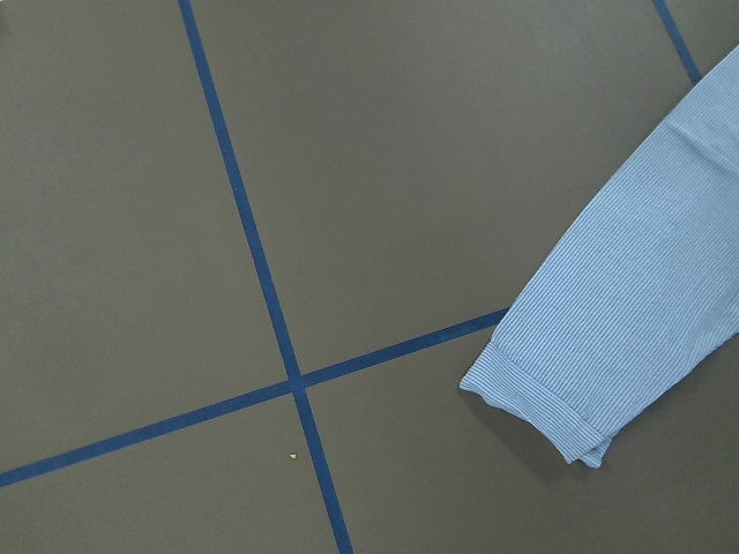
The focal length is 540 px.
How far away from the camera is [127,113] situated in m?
0.447

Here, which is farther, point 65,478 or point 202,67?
point 202,67

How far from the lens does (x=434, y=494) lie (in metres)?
0.394

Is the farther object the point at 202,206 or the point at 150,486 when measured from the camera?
the point at 202,206

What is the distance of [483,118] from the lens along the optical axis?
1.477ft

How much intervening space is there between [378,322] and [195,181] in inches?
7.37

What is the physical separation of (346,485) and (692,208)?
349mm

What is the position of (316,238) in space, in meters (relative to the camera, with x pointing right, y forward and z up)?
(-0.042, 0.429, 0.033)

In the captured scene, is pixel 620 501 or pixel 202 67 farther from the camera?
pixel 202 67

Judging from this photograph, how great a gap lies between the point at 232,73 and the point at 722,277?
0.433 meters

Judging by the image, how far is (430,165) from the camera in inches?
17.39

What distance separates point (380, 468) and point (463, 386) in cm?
8.6

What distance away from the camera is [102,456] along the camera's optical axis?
1.299 ft

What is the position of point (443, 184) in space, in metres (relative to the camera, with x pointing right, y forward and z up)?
(0.060, 0.439, 0.079)

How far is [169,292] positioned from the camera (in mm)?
419

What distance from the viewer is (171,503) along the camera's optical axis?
0.390 meters

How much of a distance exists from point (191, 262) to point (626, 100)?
38.5cm

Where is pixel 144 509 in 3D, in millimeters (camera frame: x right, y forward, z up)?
(-164, 390, -167)

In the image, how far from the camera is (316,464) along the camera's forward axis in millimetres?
397

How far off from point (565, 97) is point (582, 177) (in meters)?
0.072

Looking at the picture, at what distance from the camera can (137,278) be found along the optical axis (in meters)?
0.421
